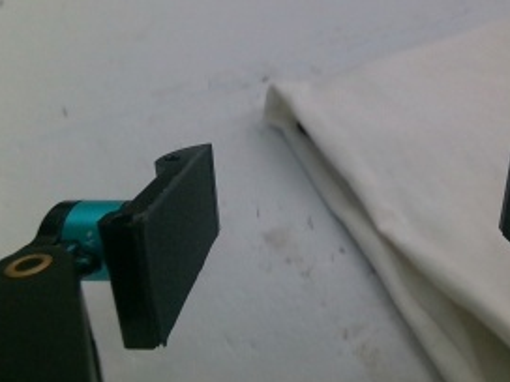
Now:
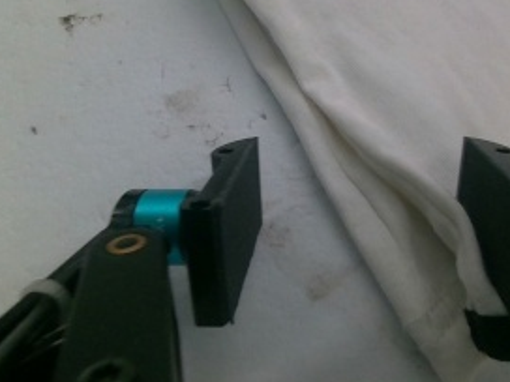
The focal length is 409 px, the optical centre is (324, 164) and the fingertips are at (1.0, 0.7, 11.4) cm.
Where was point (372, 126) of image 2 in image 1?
[440, 260]
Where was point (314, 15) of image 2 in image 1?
[380, 171]
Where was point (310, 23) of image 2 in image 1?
[378, 177]
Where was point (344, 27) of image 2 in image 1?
[402, 180]
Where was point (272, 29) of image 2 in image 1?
[352, 181]
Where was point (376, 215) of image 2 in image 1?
[447, 338]
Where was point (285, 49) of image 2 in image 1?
[363, 197]
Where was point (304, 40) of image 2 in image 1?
[376, 190]
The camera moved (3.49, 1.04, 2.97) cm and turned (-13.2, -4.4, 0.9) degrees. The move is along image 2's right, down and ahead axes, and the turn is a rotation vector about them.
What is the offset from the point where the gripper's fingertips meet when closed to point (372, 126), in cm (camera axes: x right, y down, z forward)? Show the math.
Match in image 1: (440, 260)
Lens distortion: small
With the camera's turn undone = (440, 260) rotated by (13.2, 4.4, -0.9) degrees = (472, 163)
Shift in x = 472 - 372 = 100 px
Pixels from centre = 472 - 324 = 148 px
Depth = (focal length * move right - pixels from centre * move ahead) / shift = (409 * 3.49 - 148 * 2.97) / 100 = (1427.41 - 439.56) / 100 = 987.85 / 100 = 9.9 cm
Right of the camera = (x - centre x) * depth / focal length = (372 - 324) * 9.9 / 409 = 1.2 cm
Down from the camera = (y - centre y) * depth / focal length = (126 - 164) * 9.9 / 409 = -0.9 cm
From the fingertips = (right, down, depth) - fingertips = (1.2, -0.9, 9.9) - (1.0, 0.7, 11.4) = (0.2, -1.6, -1.5) cm
Between the fingers? no
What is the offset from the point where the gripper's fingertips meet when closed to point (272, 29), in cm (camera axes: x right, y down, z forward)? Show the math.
Match in image 1: (352, 181)
Lens distortion: small
With the camera's turn undone = (352, 181) rotated by (13.2, 4.4, -0.9) degrees = (384, 85)
Shift in x = 384 - 272 = 112 px
Pixels from centre = 384 - 324 = 60 px
Depth = (focal length * move right - pixels from centre * move ahead) / shift = (409 * 3.49 - 60 * 2.97) / 112 = (1427.41 - 178.2) / 112 = 1249.21 / 112 = 11.2 cm
Right of the camera = (x - centre x) * depth / focal length = (272 - 324) * 11.2 / 409 = -1.4 cm
Down from the camera = (y - centre y) * depth / focal length = (29 - 164) * 11.2 / 409 = -3.7 cm
From the fingertips = (right, down, depth) - fingertips = (-1.4, -3.7, 11.2) - (1.0, 0.7, 11.4) = (-2.4, -4.4, -0.2) cm
Between the fingers? no
